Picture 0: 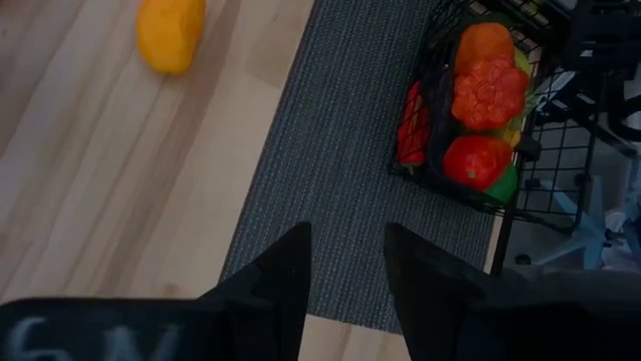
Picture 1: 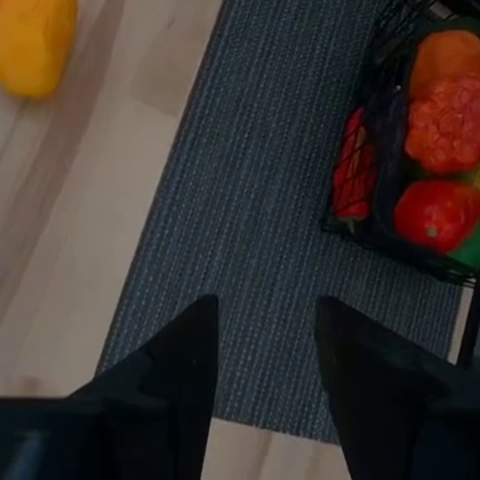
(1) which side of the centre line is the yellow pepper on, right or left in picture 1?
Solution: Left.
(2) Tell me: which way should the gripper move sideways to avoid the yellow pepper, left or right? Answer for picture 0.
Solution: Right.
